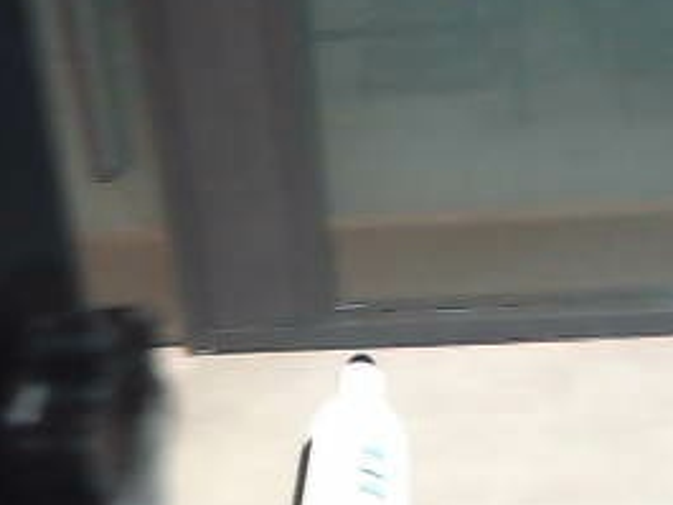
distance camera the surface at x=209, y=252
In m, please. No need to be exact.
The depth is 2.2 meters.

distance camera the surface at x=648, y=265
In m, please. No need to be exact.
The depth is 2.2 meters.

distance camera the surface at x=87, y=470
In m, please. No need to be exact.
The depth is 0.1 meters.

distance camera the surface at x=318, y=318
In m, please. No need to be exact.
The depth is 2.3 meters.

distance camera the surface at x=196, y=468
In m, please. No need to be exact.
The depth is 1.9 meters.

